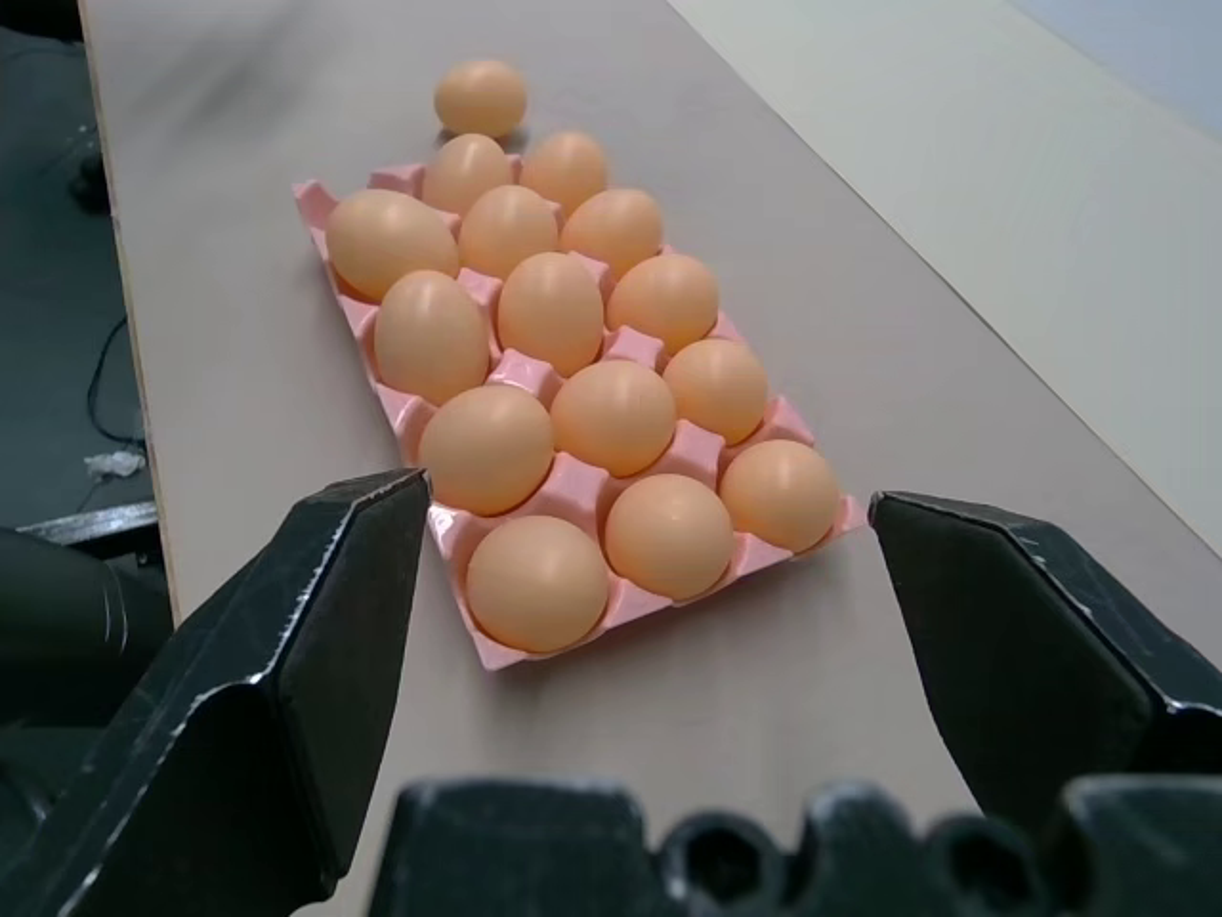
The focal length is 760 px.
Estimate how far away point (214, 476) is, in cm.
25.7
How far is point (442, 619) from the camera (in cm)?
23.7
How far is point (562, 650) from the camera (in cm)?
21.1
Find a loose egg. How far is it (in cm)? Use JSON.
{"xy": [480, 98], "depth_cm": 38.5}
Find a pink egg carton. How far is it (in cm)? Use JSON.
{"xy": [405, 411], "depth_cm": 24.4}
